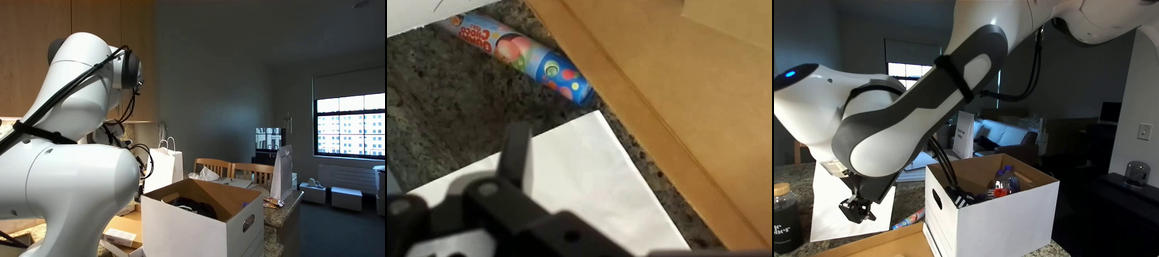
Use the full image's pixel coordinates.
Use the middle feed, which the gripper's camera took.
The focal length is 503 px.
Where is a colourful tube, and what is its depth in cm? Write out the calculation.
Position in the image: (523, 58)
Endpoints: (510, 65), (526, 37)
Apparent size = √((526 − 510)² + (65 − 37)²) = 32 px
Actual size ≈ 3.2 cm
Distance from the camera = focal length × actual size ÷ apparent size = 503 × 3.2 ÷ 32 = 50.3 cm
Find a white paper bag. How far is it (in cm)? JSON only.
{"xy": [571, 178], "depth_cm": 42.6}
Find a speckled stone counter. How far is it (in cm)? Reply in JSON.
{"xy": [419, 109], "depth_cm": 50.1}
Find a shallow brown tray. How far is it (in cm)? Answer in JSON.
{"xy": [715, 89], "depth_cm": 42.7}
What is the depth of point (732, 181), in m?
0.45
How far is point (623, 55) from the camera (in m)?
0.46
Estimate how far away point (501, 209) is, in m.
0.11
